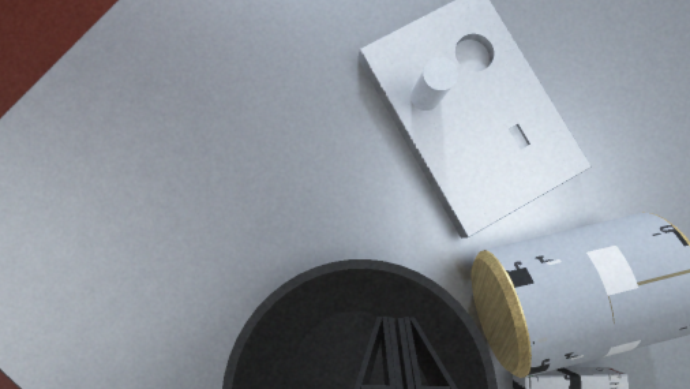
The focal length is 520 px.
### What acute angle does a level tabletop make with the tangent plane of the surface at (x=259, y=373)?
about 59 deg

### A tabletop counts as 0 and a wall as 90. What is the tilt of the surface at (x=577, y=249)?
about 49 deg

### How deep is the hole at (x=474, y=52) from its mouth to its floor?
about 1 centimeter

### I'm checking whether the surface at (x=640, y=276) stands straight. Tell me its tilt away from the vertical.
about 79 deg

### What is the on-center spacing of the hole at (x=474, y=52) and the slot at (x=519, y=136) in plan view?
about 6 centimeters

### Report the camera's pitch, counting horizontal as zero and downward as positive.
about 83 deg

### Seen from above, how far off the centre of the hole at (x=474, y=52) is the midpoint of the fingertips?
about 18 centimeters

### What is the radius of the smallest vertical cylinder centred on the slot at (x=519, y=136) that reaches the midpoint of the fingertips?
about 15 centimeters

